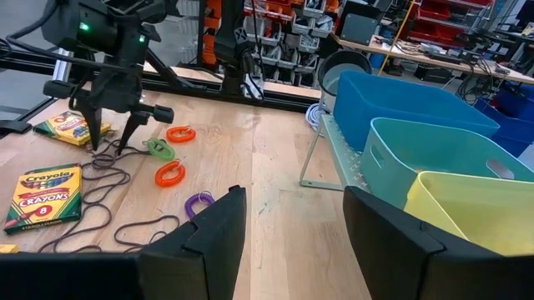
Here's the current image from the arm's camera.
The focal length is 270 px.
### Work out how far left or right the yellow bin located at column 479, row 207 is from the claw. [cm]
right by 18.0

### How far left/right must the TCP travel to sit in line with the teal bin located at column 410, row 147 (cm)?
right by 16.1

### The yellow bin located at column 479, row 207 relative to the end effector axis, up/down, as seen from the wrist camera (cm)?
down by 7.7

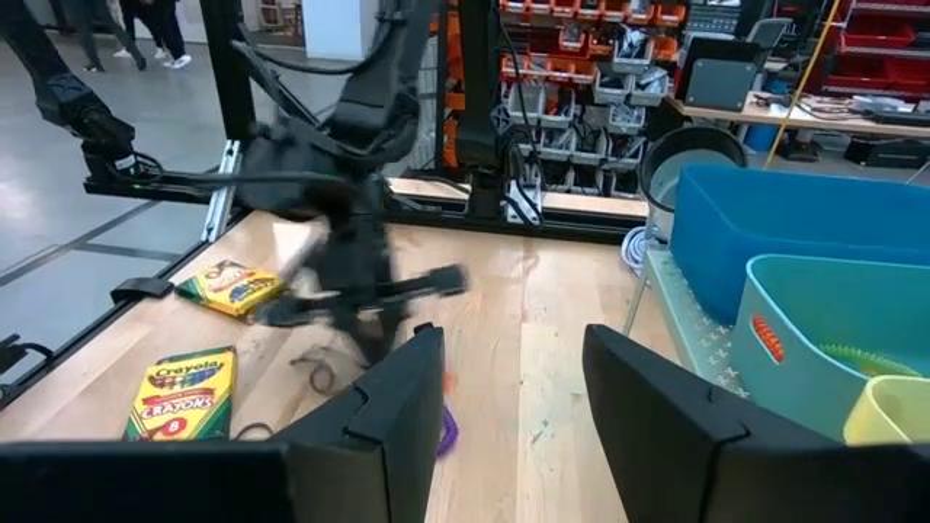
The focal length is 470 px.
### Work out how far left or right the box located at column 182, row 404 is from the claw. [cm]
left by 24.6

### How far left/right must the TCP travel to sit in line with the teal bin located at column 821, row 302 (cm)?
right by 18.9

### The box located at column 182, row 404 relative to the end effector axis, up/down, as seen from the wrist camera (cm)?
down by 18.8

